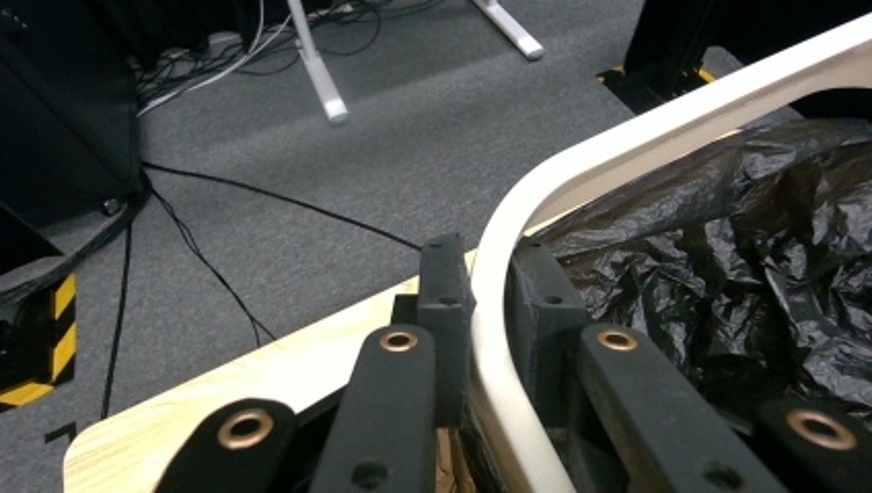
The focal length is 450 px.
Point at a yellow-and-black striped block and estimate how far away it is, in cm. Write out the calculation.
Position in the image: (46, 313)
Endpoints: (15, 340), (75, 345)
Apparent size = √((75 − 15)² + (345 − 340)²) = 60 px
True size ≈ 14.6 cm
Depth = focal length × true size / apparent size = 450 × 14.6 / 60 = 109.5 cm
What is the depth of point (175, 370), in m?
1.059
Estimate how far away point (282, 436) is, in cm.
5.6
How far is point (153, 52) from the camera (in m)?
1.661
